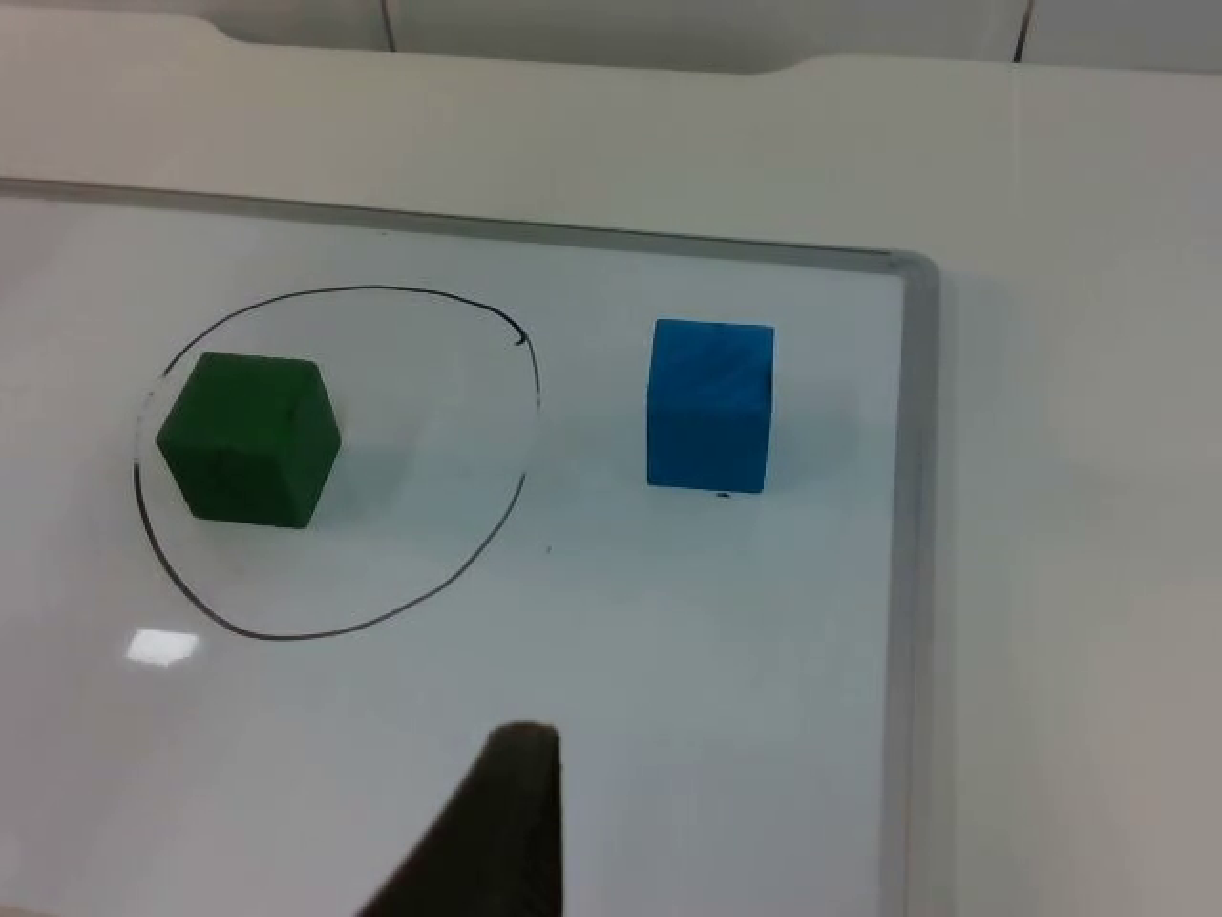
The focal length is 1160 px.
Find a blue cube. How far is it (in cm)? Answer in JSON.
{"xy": [709, 404], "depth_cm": 44.4}
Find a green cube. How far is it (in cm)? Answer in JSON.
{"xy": [249, 438], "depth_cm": 44.2}
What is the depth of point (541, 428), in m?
0.51
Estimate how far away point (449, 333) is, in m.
0.55
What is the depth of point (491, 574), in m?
0.46
